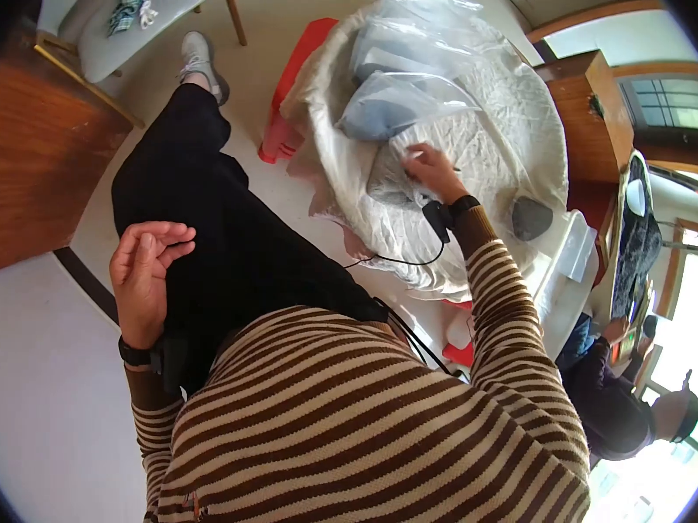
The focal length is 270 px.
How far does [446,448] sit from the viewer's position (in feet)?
0.432

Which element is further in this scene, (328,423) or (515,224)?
(515,224)

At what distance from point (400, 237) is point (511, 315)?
280mm

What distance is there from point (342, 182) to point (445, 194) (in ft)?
0.575

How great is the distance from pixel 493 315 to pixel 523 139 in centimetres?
57.6

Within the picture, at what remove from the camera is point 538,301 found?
2.085ft

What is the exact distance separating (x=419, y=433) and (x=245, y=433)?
5.02 inches

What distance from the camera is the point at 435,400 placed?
173mm

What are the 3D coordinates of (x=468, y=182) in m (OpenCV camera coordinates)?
(0.282, -0.188, 0.569)

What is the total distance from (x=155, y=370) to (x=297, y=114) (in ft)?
1.615

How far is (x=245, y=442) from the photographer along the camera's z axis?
0.511 feet

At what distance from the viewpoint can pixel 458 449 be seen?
130 millimetres

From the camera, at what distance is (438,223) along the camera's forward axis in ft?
1.359

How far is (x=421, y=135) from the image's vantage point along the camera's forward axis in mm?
518

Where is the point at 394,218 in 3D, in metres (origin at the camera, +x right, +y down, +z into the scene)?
(0.092, -0.088, 0.535)

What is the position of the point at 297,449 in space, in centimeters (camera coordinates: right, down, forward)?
(-3.6, 13.2, 15.3)

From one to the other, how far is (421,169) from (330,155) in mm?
163

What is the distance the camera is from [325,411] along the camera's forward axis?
170 mm

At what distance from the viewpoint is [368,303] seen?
0.419 meters
